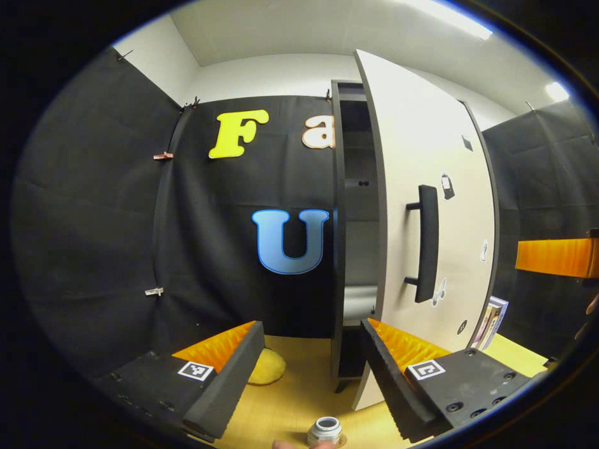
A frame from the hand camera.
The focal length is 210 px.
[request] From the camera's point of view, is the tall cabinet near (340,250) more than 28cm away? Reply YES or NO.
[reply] YES
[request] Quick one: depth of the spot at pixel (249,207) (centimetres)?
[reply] Around 83.8cm
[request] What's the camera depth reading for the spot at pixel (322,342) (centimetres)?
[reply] Around 72.8cm
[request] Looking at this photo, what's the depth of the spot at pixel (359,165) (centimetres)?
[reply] Around 65.6cm
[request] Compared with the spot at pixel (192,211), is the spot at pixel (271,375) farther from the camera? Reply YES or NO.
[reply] NO
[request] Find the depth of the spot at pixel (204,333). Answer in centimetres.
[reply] Around 80.2cm
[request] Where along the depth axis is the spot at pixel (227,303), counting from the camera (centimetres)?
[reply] Around 81.2cm
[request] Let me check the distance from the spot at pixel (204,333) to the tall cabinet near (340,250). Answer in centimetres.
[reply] Around 90.0cm
